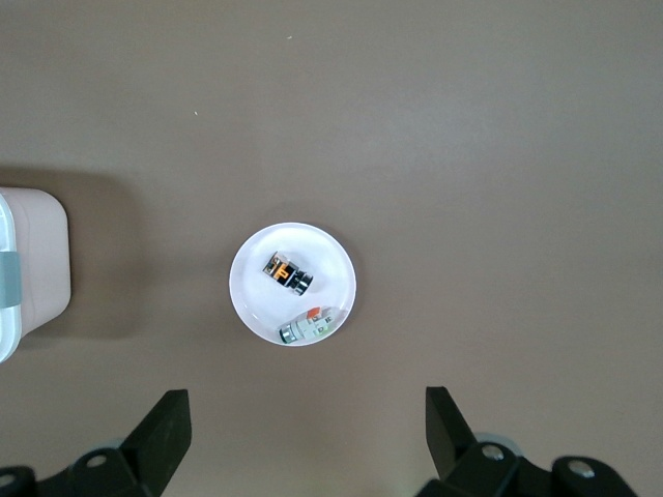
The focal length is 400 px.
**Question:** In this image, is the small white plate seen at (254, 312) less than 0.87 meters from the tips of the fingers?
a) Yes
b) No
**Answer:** a)

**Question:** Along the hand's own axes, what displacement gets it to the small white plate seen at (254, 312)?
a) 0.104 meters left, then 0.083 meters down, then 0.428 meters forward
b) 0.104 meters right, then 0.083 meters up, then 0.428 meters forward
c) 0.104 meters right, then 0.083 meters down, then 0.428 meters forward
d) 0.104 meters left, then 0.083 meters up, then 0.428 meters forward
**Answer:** a)

